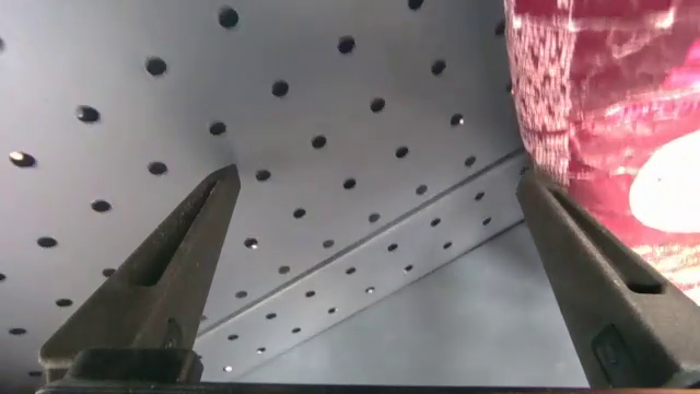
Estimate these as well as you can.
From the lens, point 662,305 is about 76 millimeters away.
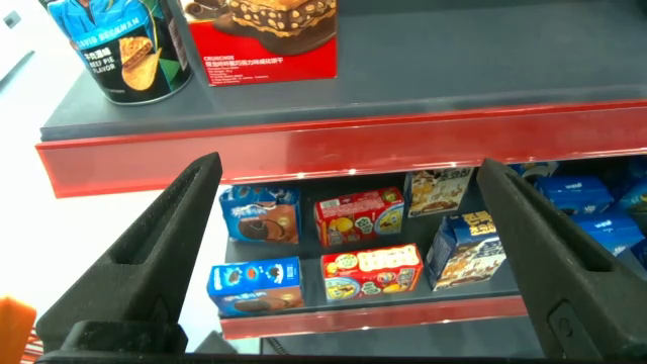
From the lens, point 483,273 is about 503 millimeters away.
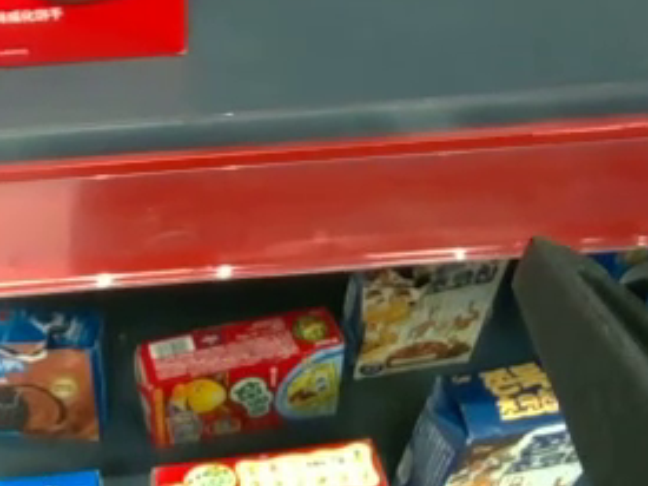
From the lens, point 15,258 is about 212 millimeters away.
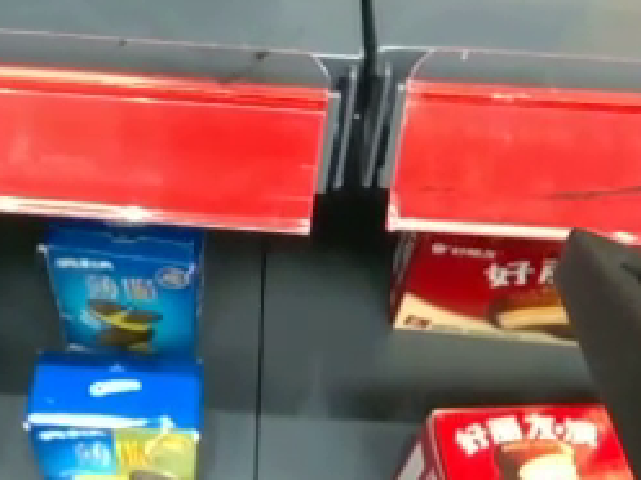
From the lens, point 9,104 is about 210 millimeters away.
